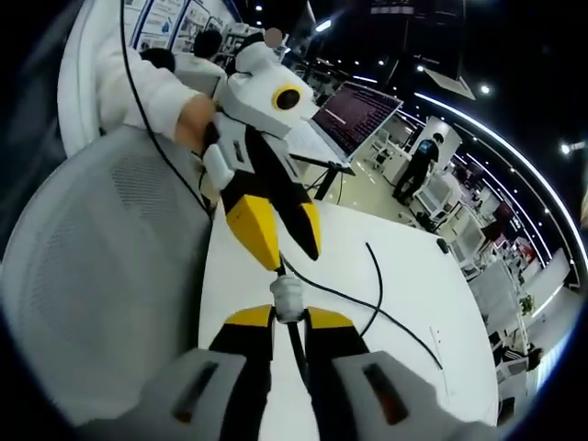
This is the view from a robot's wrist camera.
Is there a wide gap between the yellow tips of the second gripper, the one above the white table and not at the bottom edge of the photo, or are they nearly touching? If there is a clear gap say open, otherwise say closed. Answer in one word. Open
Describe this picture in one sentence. A wide-angle view shows yellow-tipped gripper jaws at the bottom edge around a whitish piece with a black cable, with another yellow-and-black gripper above it, over a white table in a large room with screens and people.
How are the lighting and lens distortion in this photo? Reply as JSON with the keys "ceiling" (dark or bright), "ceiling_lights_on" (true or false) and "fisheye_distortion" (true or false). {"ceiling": "dark", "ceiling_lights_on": true, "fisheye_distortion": true}
What distance is there between the surface at (359,68) and the point near (287,295)? Answer in a sentence. The point near (287,295) lies at a distance from the surface at (359,68) of about 18.1 ft.
